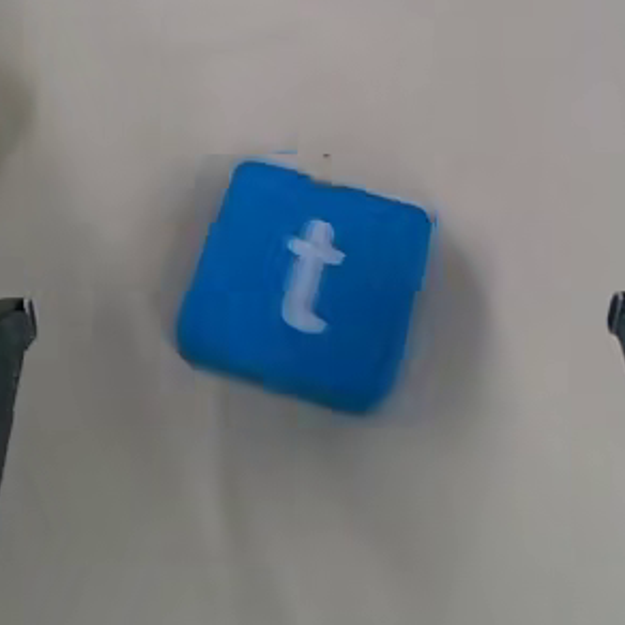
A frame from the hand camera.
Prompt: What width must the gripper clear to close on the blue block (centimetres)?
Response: About 3.1 cm, judging by the image.

